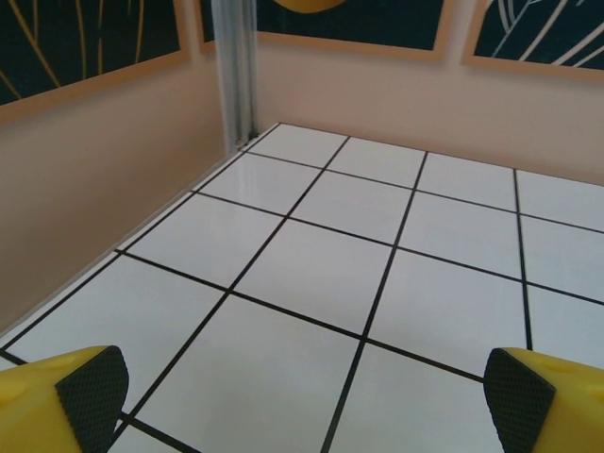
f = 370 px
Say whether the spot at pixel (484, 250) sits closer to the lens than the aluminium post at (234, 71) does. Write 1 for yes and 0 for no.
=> 1
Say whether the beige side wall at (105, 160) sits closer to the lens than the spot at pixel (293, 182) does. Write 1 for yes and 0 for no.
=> 1
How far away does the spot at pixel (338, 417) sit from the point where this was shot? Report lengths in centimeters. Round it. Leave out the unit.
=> 20
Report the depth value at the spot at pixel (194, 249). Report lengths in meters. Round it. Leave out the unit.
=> 0.31
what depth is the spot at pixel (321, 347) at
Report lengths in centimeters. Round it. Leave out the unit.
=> 23
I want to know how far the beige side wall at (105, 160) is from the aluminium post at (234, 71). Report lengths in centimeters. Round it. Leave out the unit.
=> 21
